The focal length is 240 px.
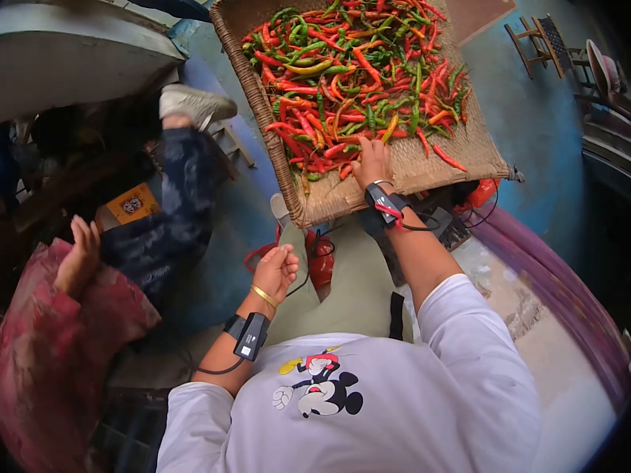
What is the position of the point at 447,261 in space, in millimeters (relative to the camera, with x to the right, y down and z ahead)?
(180, 34, 295)

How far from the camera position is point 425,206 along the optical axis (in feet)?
2.390

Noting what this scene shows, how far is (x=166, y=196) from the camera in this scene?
49.7 centimetres

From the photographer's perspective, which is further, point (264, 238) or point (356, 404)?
point (264, 238)

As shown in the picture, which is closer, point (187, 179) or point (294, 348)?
point (294, 348)

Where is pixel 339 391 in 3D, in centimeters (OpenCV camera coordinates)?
(2.8, 16.3, 21.8)

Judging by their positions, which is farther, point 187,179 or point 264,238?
point 264,238

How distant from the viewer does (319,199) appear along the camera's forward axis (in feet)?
1.837

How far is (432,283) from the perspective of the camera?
30.1 centimetres

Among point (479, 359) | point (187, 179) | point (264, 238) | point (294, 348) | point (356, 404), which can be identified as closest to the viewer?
point (479, 359)

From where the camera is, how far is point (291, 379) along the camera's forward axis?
9.85 inches

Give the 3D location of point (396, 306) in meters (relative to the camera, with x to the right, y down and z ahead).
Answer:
(0.168, 0.143, 0.466)

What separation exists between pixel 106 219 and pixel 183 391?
3.161 ft

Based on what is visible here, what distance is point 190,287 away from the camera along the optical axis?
1161 millimetres

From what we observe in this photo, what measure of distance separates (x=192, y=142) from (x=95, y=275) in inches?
14.61

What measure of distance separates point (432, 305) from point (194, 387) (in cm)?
33.7

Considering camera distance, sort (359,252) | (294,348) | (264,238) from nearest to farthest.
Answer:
(294,348)
(359,252)
(264,238)

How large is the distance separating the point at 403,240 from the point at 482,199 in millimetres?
841

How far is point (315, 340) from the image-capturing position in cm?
39.7

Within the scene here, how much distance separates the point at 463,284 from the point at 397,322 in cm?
20.2

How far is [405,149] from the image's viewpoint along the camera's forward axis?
57.1cm

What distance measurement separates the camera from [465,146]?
54.3 cm

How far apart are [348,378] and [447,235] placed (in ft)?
2.372
